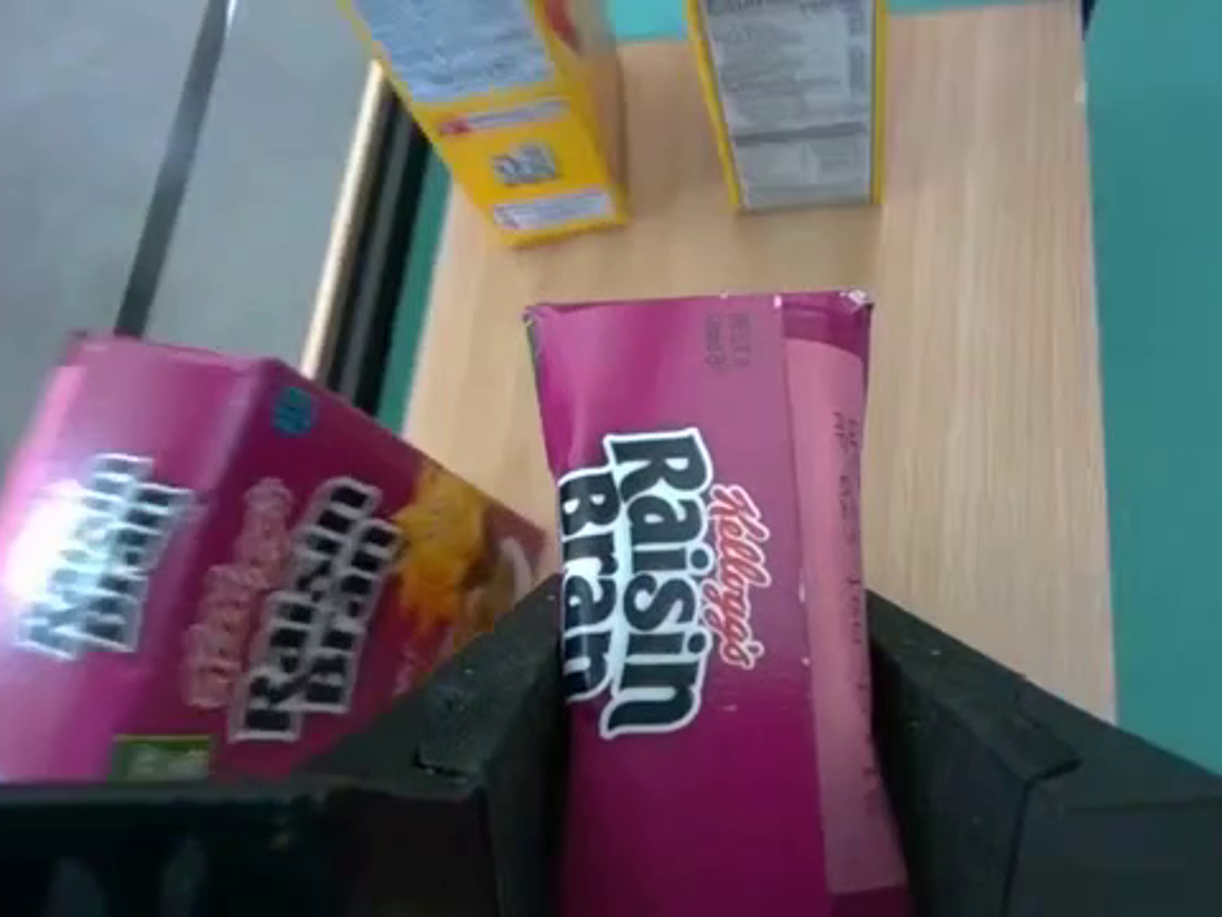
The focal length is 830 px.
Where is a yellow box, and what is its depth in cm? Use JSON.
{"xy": [787, 52], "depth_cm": 18.5}
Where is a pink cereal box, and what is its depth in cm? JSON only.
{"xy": [726, 798], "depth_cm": 7.4}
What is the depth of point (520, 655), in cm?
8.0
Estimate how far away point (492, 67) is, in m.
0.19
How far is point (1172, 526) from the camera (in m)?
0.23
